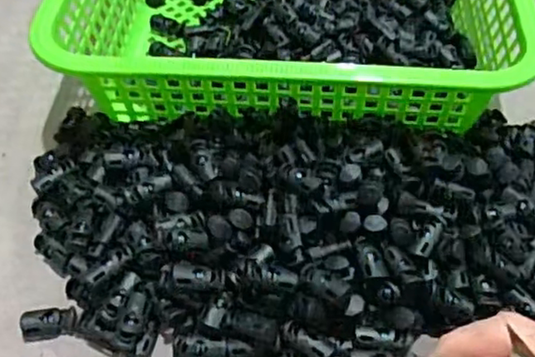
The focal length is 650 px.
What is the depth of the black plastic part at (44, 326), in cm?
34.0
